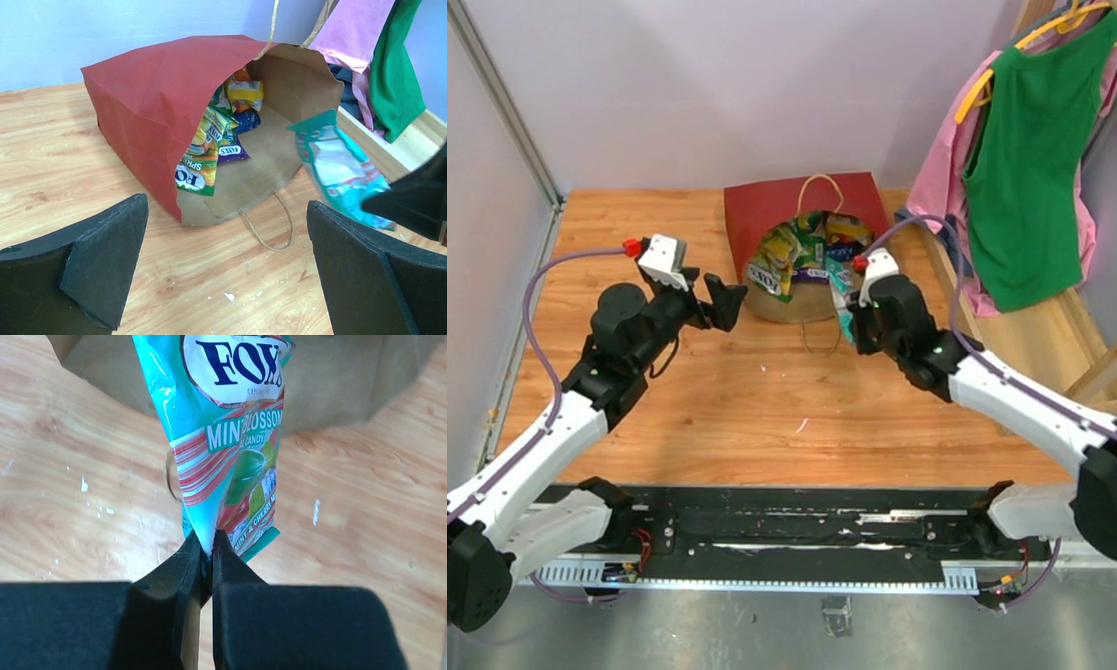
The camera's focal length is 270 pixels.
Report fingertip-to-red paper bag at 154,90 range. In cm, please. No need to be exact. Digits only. 20
